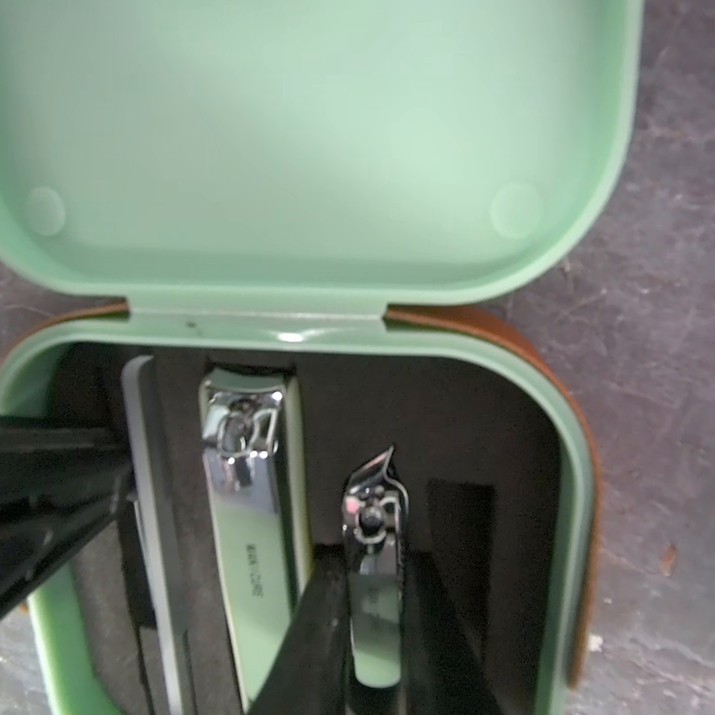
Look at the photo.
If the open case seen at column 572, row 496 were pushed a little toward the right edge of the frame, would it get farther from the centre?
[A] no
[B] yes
B

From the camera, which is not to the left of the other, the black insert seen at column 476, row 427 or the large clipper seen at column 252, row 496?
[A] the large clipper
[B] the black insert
B

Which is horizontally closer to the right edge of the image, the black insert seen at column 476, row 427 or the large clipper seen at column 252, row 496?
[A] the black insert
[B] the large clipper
A

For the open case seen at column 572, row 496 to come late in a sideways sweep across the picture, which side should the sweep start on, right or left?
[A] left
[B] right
A

